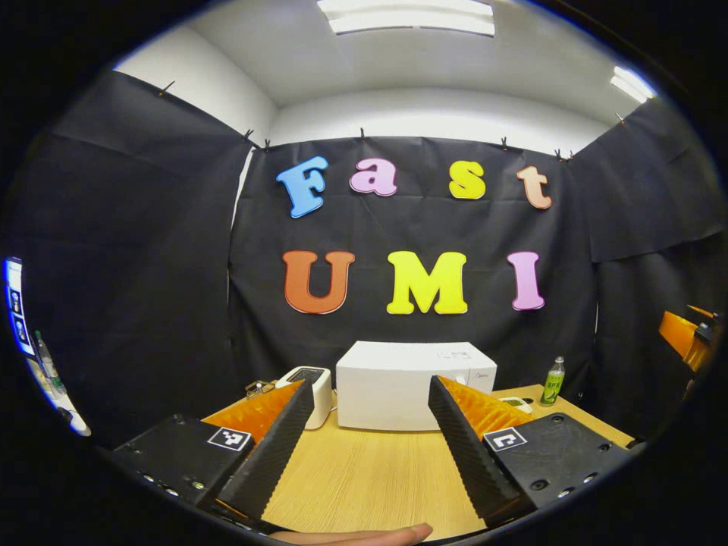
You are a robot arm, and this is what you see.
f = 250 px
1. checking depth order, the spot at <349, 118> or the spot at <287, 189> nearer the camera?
Closer: the spot at <287, 189>
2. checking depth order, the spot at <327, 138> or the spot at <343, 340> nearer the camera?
Closer: the spot at <343, 340>
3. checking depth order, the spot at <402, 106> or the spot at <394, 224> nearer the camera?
Closer: the spot at <394, 224>
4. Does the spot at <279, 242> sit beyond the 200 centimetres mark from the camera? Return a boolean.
false
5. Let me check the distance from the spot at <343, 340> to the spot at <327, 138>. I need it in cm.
approx 121.1 centimetres
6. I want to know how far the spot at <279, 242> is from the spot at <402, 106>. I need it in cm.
~165.4 centimetres
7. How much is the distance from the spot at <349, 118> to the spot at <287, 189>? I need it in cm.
About 114.4 centimetres, straight-line.
